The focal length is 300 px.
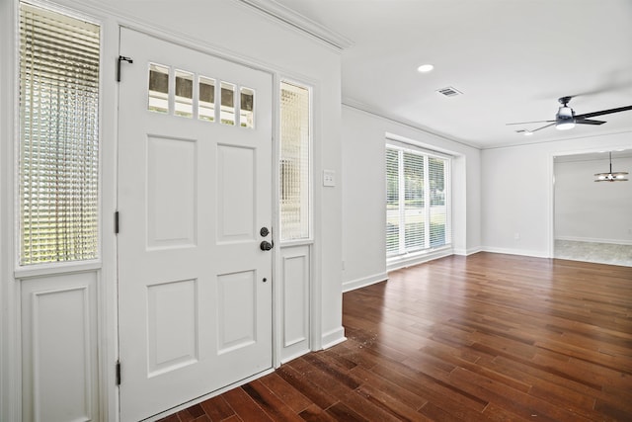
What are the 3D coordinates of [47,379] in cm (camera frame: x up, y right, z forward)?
(-83, -131, 148)

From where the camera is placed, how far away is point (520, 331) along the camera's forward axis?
9.57 feet

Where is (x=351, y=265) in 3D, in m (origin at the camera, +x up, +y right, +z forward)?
(-0.79, 0.51, 4.42)

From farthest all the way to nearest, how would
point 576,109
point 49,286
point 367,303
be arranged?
point 576,109
point 367,303
point 49,286

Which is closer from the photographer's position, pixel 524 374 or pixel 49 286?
pixel 49 286

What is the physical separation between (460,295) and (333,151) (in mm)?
2788

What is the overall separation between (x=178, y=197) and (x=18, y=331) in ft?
3.10

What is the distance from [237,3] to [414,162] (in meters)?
4.81

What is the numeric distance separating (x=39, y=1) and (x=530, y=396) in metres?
3.51

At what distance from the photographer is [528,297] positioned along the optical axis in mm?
3930

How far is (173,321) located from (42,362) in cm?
59

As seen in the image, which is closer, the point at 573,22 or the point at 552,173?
the point at 573,22

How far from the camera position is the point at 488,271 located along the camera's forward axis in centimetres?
546

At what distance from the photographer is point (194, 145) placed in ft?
6.22

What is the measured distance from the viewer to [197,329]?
75.4 inches

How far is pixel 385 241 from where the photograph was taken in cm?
490

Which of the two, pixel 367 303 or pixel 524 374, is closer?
pixel 524 374

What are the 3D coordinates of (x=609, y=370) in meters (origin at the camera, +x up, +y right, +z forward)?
(-1.18, 2.17, 2.24)

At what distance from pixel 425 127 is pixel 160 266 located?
17.2ft

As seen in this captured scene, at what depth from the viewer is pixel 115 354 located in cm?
164

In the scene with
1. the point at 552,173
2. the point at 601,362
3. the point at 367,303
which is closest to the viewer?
the point at 601,362

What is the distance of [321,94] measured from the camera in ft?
8.47

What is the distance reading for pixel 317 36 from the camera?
2.53 m
